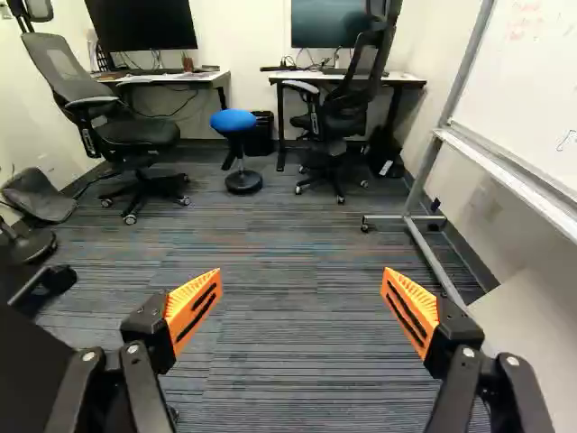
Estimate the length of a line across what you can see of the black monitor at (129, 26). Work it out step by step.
Actual span ≈ 80.2 cm
Edge pixels: (94, 26), (192, 26)
Span in the image = 192 - 94 = 98 px
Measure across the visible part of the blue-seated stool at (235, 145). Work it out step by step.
Actual span ≈ 62.1 cm
Edge pixels: (232, 109), (240, 193)
Span in the image = √((240 - 232)² + (193 - 109)²) = 84 px
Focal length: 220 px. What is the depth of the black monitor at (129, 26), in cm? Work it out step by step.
Distance from the camera = focal length × actual span / span in the image = 220 × 80.2 / 98 = 180.0 cm
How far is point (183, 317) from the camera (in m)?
0.13
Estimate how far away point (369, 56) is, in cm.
121.5
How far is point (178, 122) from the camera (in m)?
2.43
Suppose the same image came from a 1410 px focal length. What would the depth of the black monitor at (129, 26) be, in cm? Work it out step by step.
Distance from the camera = focal length × actual span / span in the image = 1410 × 80.2 / 98 = 1153.9 cm
